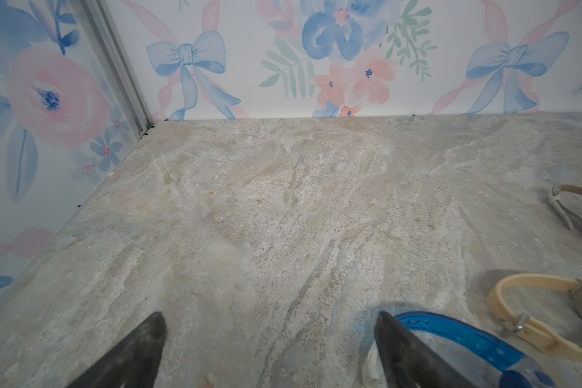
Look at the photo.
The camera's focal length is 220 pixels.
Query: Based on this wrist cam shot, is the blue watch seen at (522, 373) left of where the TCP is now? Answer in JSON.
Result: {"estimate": false}
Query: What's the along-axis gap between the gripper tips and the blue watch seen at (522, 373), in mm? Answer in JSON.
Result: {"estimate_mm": 7}
